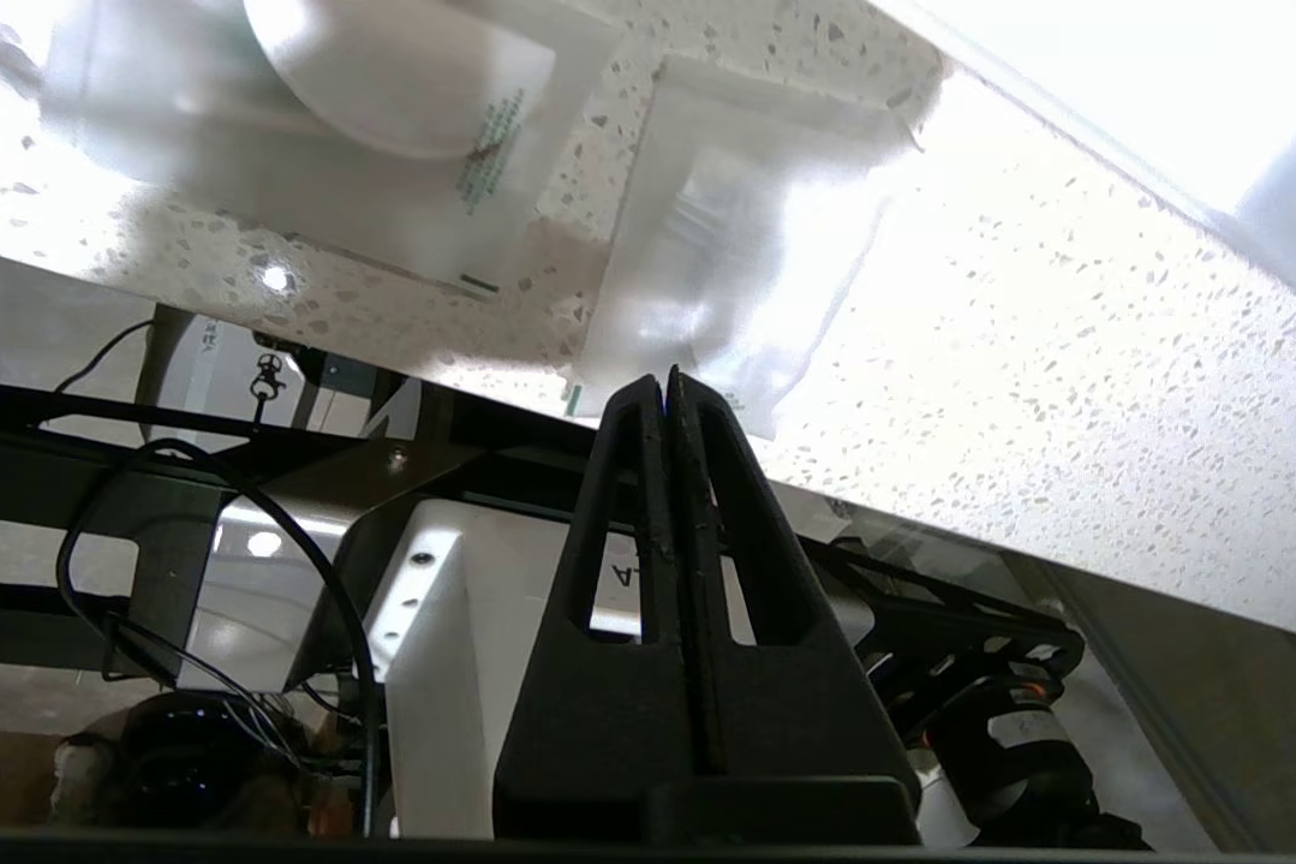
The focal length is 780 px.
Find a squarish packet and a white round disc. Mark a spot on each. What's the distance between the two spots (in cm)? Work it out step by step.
Squarish packet: pixel (311, 146), depth: about 16.5 cm
White round disc: pixel (384, 72), depth: about 15.7 cm
Gap in the image plane: about 2.1 cm
Depth gap = 16.5 - 15.7 = 0.8 cm
Distance = sqrt(gap in the image plane^2 + depth gap^2) = sqrt(2.1^2 + 0.8^2) = 2.2 cm
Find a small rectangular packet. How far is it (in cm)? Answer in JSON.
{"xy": [732, 251], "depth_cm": 20.1}
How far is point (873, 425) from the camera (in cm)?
27.2
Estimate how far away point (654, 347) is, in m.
0.219
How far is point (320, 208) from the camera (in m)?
0.176
